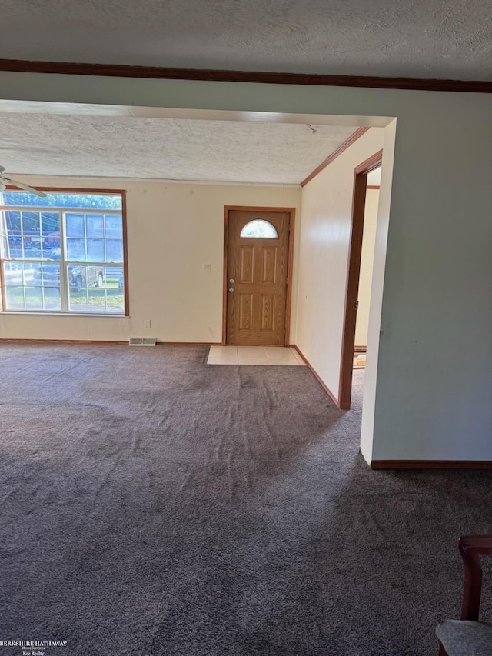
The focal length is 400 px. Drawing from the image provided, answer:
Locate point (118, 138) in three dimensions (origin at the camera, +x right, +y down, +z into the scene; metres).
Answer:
(-1.17, -1.74, 3.68)

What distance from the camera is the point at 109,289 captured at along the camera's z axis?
6.06m

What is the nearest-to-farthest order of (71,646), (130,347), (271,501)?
1. (71,646)
2. (271,501)
3. (130,347)

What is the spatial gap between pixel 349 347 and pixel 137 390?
7.08 feet

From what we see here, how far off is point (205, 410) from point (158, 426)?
50 centimetres

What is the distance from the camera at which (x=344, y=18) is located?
1714 mm

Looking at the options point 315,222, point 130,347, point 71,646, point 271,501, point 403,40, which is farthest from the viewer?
point 130,347

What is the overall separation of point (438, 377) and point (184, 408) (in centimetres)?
212

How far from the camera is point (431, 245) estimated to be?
2496 millimetres

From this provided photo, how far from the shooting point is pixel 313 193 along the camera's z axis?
5.07 meters

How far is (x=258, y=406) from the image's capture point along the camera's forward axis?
375 centimetres

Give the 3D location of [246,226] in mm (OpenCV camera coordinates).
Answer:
(6, -1497, 5902)

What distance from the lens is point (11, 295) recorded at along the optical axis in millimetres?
6027

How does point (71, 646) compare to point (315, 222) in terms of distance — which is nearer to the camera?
point (71, 646)

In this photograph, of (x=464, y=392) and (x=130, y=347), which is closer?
(x=464, y=392)

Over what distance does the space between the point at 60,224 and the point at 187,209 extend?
1876 millimetres

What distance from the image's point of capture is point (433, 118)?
240cm

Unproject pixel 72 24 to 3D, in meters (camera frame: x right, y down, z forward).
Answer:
(-0.78, -1.37, 1.80)

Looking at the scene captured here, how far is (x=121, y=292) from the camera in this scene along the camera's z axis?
6070mm

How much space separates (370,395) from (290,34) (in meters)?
2.12

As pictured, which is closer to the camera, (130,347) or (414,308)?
(414,308)

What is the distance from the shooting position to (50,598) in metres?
1.61

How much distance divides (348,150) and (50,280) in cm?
464
